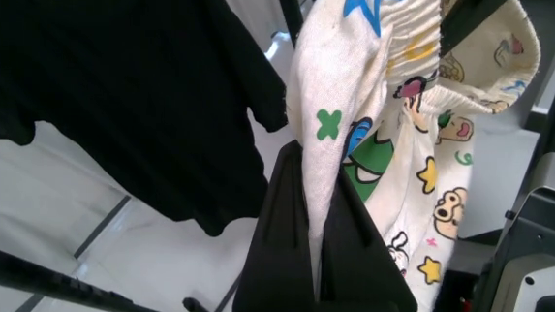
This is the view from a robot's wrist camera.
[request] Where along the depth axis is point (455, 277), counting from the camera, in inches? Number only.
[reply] 26.4
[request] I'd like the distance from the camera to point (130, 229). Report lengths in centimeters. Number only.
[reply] 137.0
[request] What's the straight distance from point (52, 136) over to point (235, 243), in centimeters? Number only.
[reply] 77.9
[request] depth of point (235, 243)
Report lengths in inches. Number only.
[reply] 46.3
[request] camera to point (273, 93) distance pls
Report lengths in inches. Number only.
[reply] 18.6
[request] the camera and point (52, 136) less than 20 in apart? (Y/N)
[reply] N
